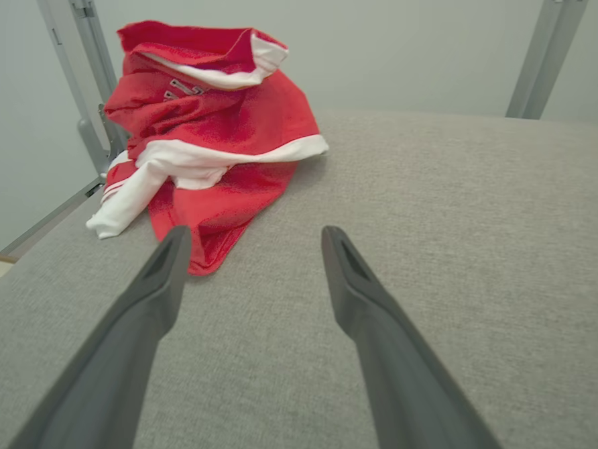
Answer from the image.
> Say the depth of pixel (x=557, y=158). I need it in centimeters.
About 33.4 cm
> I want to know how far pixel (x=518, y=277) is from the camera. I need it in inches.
About 8.9 in
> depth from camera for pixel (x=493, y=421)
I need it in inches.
About 6.7 in
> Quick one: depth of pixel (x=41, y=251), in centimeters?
About 25.6 cm
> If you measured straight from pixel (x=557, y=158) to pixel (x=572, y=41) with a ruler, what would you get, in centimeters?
About 47.2 cm
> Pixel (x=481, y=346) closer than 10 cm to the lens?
No
